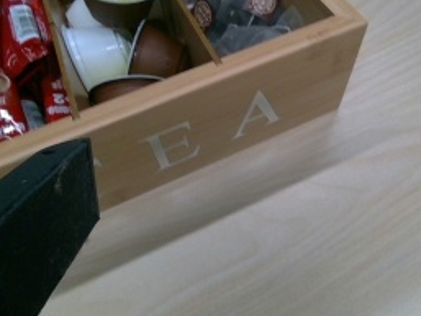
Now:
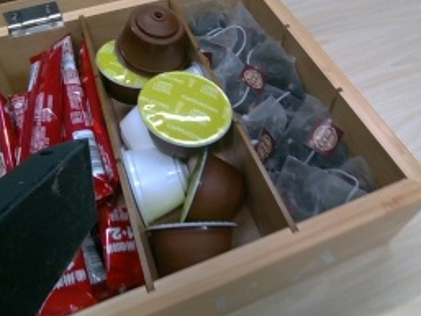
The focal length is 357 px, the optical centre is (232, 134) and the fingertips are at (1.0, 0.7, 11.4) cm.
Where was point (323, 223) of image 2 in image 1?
[247, 55]
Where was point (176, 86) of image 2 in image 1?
out of view
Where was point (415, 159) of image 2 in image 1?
out of view
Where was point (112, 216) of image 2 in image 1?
[54, 85]
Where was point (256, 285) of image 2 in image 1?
[189, 127]
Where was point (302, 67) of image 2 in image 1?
out of view
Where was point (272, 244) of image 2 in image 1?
[196, 75]
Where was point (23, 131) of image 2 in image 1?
out of view
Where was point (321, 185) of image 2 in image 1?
[256, 39]
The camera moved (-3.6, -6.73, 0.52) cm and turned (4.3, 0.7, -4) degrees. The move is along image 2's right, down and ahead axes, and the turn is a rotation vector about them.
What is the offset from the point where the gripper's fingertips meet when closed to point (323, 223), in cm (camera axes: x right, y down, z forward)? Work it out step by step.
In image 1: (247, 55)
Lens distortion: small
With the camera's turn undone = (247, 55) rotated by (-4.3, -0.7, 4) degrees = (247, 84)
Shift in y = 84 - 223 = -139 px
Pixels from centre = 84 - 134 = -50 px
Depth = (focal length * move down - pixels from centre * move ahead) / shift = (357 * (-6.73) - (-50) * 0.52) / (-139) = (-2402.61 - (-26)) / (-139) = -2376.61 / (-139) = 17.1 cm
Right of the camera = (x - centre x) * depth / focal length = (323 - 232) * 17.1 / 357 = 4.4 cm
Down from the camera = (y - centre y) * depth / focal length = (223 - 134) * 17.1 / 357 = 4.3 cm
From the fingertips = (right, down, depth) - fingertips = (4.4, 4.3, 17.1) - (1.0, 0.7, 11.4) = (3.4, 3.6, 5.7) cm
Between the fingers? no
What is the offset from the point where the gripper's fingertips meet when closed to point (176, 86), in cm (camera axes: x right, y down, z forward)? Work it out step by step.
In image 1: out of view, so can't triangulate
Estimated depth ≈ 20.9 cm
Right of the camera = (x - centre x) * depth / focal length = (176 - 232) * 20.9 / 357 = -3.3 cm
Down from the camera = (y - centre y) * depth / focal length = (86 - 134) * 20.9 / 357 = -2.8 cm
From the fingertips = (right, down, depth) - fingertips = (-3.3, -2.8, 20.9) - (1.0, 0.7, 11.4) = (-4.3, -3.5, 9.5) cm
Between the fingers? no
